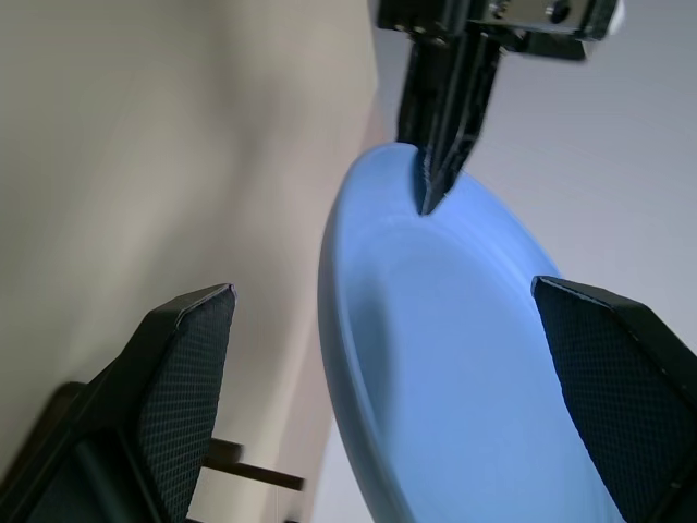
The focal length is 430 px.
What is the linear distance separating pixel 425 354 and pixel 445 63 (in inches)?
4.53

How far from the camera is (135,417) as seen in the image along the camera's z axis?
57 millimetres

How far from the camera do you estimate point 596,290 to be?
0.085 meters

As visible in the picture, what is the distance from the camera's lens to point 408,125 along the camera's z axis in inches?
7.89

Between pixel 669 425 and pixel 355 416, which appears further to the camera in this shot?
pixel 355 416

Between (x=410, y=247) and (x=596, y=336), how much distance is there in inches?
4.47

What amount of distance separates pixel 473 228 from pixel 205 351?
0.588 feet

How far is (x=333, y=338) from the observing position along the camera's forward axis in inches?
3.97

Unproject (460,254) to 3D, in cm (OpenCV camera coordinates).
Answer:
(5.9, -0.3, 21.8)

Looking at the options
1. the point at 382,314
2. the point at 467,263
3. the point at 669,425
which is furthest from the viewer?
the point at 467,263

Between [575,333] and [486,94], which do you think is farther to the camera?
[486,94]

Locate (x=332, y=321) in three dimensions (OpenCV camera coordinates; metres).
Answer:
(-0.002, 0.015, 0.103)

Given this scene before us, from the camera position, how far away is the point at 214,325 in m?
0.087

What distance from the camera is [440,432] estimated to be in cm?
14.0

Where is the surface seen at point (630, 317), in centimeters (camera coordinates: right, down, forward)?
(4.9, 1.0, 7.2)

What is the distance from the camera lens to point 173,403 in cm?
6.7

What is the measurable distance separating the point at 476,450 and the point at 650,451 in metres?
0.088

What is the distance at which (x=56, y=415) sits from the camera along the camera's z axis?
191 mm

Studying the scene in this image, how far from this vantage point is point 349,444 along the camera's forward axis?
9.1 centimetres

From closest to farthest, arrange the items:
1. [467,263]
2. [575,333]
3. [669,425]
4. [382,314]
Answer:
[669,425], [575,333], [382,314], [467,263]

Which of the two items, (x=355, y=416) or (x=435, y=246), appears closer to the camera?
(x=355, y=416)

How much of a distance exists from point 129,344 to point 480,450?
125 mm
